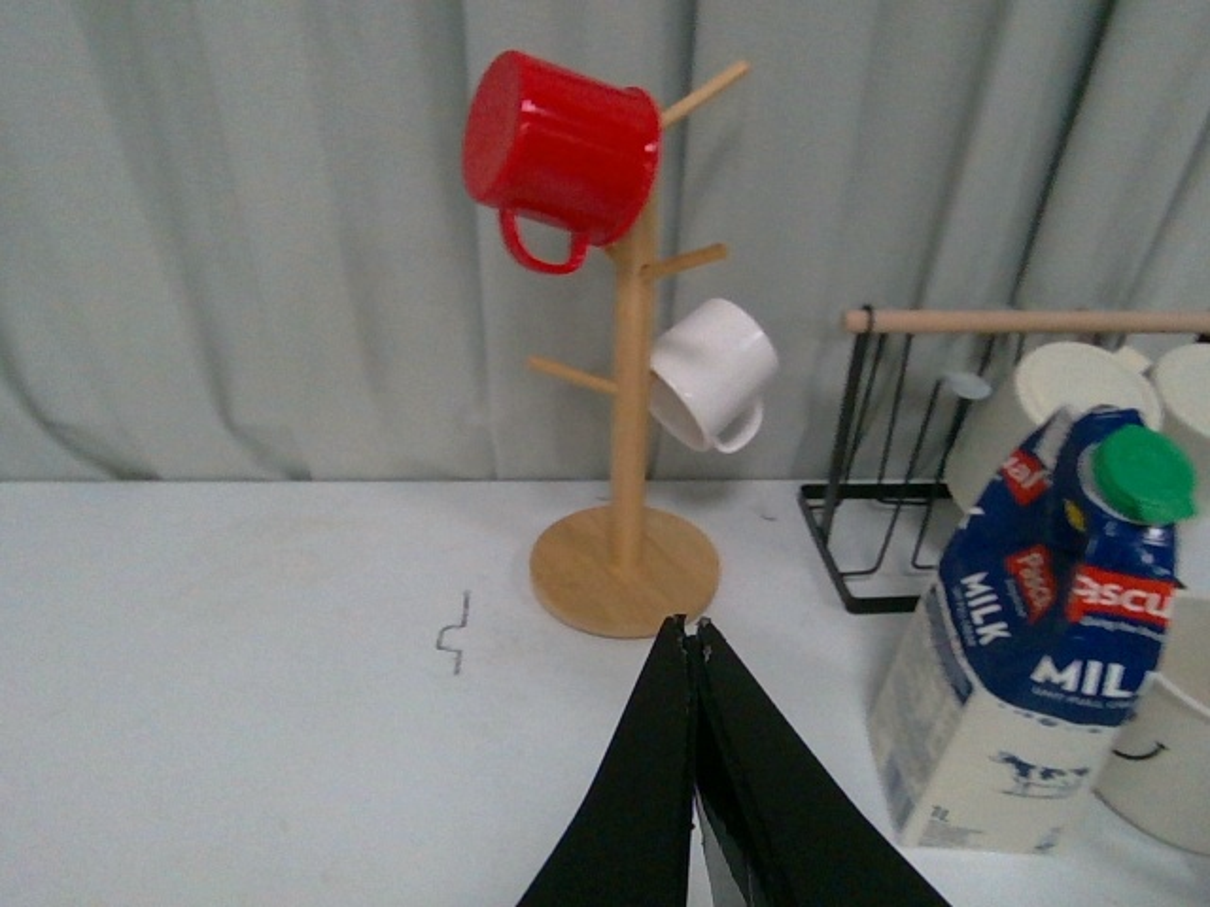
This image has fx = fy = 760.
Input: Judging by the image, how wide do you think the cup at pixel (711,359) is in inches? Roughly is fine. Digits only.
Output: 3
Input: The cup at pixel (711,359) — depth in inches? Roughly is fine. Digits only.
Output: 17
